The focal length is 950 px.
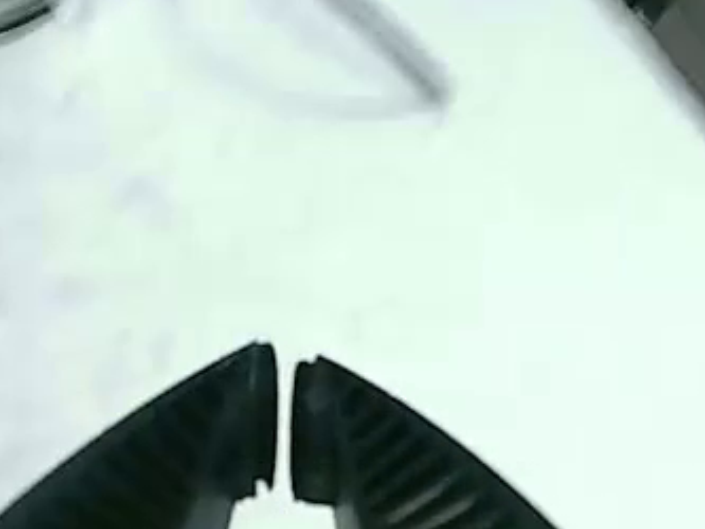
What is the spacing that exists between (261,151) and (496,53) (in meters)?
0.133

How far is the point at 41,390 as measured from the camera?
0.807ft

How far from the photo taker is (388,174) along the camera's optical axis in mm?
340

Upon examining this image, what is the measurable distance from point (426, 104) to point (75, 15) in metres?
0.136

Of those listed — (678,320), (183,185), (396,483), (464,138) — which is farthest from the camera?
(678,320)

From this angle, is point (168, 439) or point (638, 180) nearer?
point (168, 439)

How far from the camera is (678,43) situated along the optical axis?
1799 millimetres

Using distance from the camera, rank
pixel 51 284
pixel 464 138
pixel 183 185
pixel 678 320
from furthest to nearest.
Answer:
pixel 678 320 > pixel 464 138 > pixel 183 185 > pixel 51 284

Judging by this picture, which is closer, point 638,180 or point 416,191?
point 416,191

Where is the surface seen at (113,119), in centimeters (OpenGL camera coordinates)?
(-7.1, 4.3, -28.1)

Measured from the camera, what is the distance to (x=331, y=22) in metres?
0.345

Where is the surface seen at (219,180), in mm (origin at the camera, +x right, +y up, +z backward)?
(-42, 26, -297)

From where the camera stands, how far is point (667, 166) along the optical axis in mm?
444

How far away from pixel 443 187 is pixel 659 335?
0.122 metres

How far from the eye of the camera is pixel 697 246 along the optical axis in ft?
1.437

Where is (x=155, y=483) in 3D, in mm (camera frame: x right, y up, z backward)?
(-22, -24, -105)

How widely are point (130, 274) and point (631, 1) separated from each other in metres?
1.600

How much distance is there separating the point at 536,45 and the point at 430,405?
0.580 ft

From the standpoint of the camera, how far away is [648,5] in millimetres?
1718

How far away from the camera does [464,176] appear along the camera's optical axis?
0.362 metres

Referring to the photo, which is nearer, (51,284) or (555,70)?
(51,284)

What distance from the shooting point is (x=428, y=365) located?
0.324m

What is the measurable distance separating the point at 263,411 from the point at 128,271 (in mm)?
156
